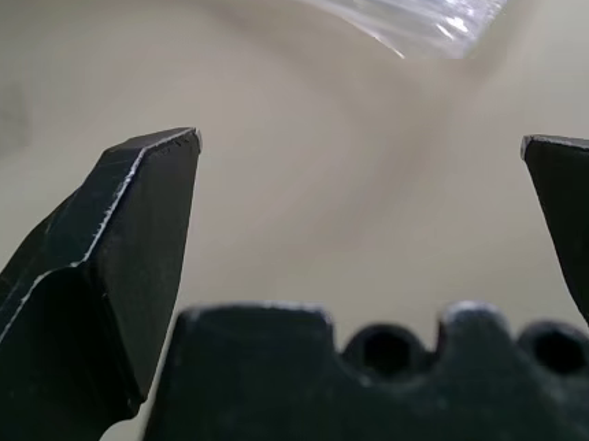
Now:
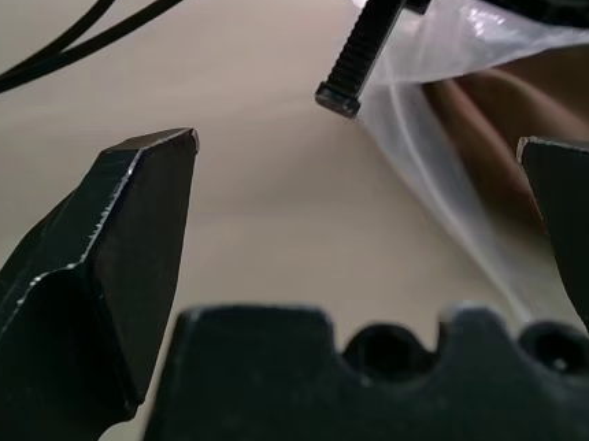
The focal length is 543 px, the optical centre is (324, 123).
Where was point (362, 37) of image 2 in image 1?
moved
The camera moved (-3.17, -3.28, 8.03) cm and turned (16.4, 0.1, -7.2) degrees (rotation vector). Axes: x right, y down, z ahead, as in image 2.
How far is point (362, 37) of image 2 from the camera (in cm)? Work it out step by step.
Same point in image 1: it moved, so can't triangulate
Depth by eye ~ 14.5 cm
